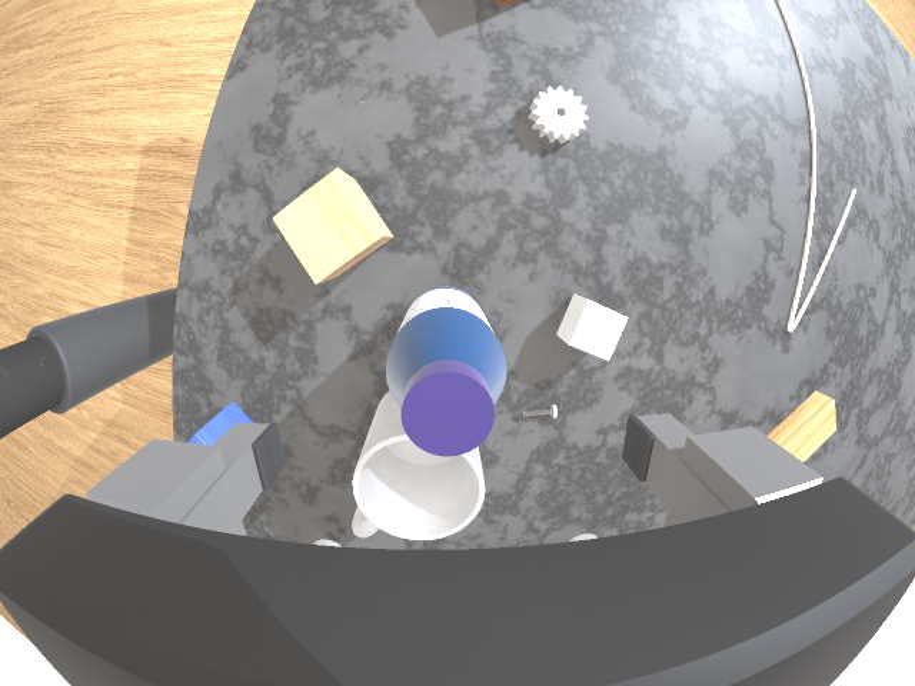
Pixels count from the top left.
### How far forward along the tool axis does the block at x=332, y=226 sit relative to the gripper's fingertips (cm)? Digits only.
11.4

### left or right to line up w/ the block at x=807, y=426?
right

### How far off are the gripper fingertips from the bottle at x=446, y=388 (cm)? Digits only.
2.1

